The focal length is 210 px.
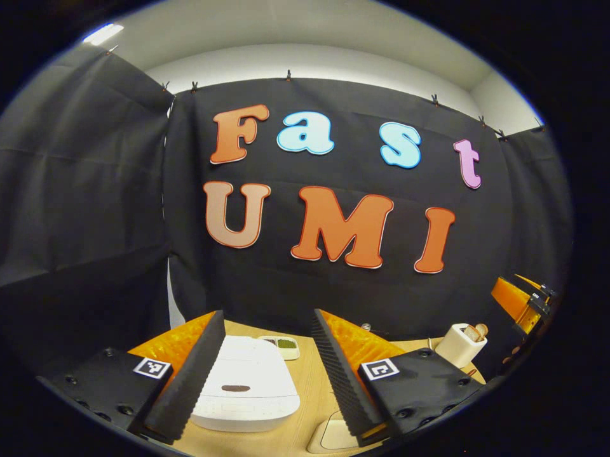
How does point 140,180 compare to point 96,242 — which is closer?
point 96,242

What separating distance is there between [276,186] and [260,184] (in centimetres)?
7.1

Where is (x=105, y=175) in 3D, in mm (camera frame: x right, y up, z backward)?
(-740, 244, -466)

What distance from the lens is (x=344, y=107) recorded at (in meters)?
0.748

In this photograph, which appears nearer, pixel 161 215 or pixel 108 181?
pixel 108 181

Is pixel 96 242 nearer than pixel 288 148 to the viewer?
Yes

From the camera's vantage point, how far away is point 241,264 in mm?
859

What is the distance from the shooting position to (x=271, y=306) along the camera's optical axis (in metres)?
0.850

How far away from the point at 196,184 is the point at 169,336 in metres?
0.994

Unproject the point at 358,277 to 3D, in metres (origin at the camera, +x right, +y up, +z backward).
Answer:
(0.219, -0.221, -0.780)

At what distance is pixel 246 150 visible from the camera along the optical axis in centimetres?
82.4

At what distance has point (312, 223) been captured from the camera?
0.787m

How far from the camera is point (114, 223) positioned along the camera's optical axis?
1.738 ft

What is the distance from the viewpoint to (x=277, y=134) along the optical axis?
31.39 inches

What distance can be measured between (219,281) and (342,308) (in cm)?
59.9

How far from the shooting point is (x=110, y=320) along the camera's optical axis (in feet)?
1.501

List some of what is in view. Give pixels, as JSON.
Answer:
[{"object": "chopstick holder", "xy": [460, 345]}, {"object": "release button", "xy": [236, 388]}, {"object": "wooden table", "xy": [314, 386]}]

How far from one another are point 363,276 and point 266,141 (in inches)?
29.92
